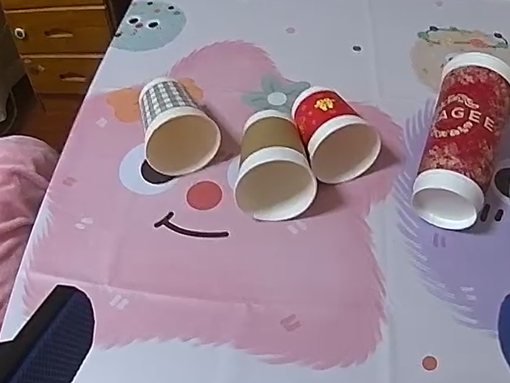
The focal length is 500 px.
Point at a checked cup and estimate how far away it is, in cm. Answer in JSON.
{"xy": [175, 128], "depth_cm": 46.8}
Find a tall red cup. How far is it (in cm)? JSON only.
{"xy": [460, 140], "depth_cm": 44.6}
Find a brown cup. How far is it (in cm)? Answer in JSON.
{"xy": [272, 167], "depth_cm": 43.3}
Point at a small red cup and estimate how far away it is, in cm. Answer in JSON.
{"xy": [337, 136], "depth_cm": 46.3}
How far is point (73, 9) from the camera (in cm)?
120.3
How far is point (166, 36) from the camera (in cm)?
66.1
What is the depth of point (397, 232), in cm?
46.1
